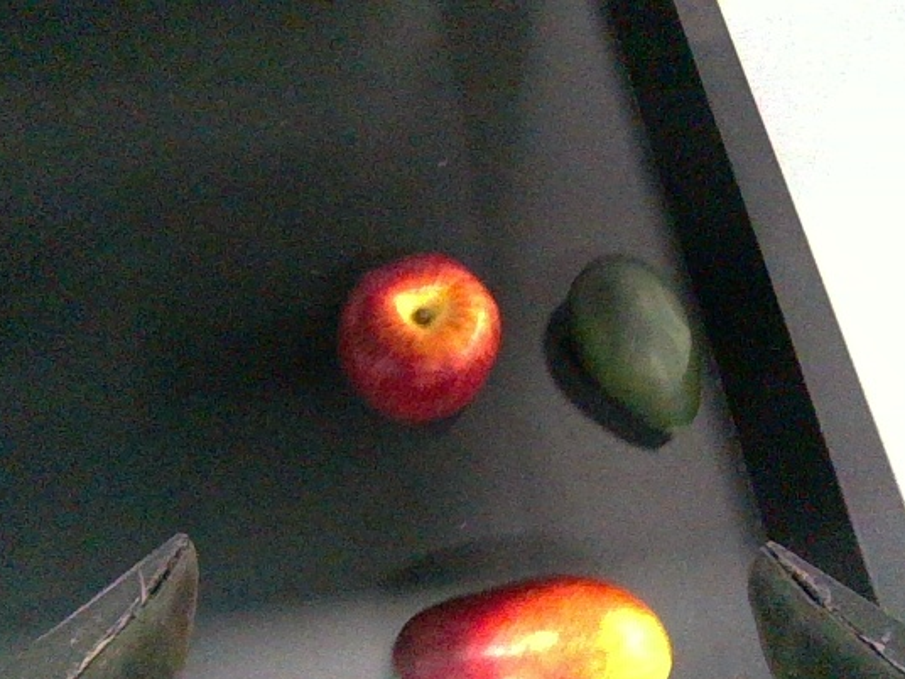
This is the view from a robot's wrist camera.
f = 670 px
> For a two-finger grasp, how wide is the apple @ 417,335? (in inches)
3.1 inches
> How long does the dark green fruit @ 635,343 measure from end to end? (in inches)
3.9 inches
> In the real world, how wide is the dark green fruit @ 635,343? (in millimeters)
57 millimeters
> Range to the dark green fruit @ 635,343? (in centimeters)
33.4 centimeters
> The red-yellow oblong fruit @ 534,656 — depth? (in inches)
10.8 inches
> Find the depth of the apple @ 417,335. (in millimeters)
310 millimeters
